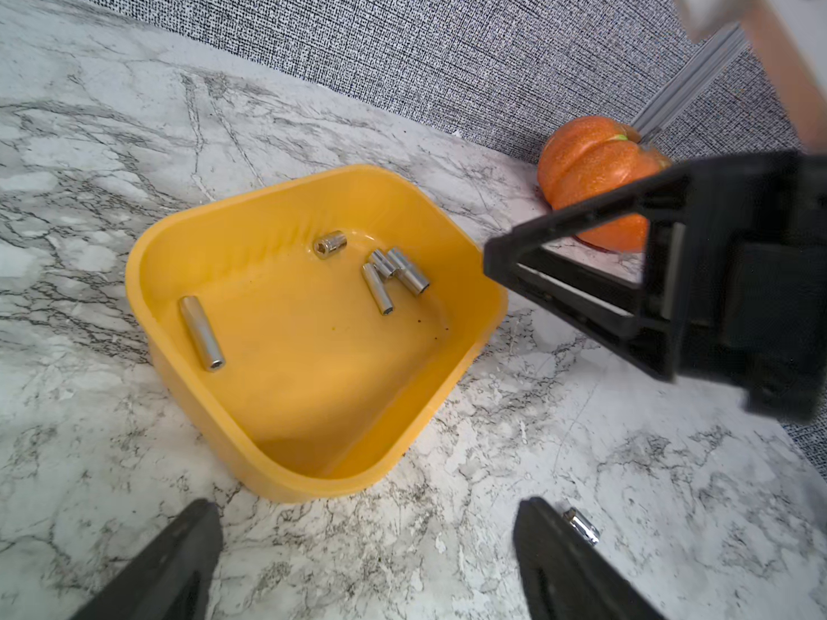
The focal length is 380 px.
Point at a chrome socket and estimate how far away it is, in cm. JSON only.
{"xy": [411, 277], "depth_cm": 31.7}
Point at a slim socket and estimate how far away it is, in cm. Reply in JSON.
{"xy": [201, 333], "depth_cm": 21.5}
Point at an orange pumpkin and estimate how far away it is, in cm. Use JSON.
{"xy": [594, 158], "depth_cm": 48.5}
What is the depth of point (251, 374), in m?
0.223
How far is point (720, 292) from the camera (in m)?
0.111
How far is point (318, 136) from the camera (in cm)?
40.8
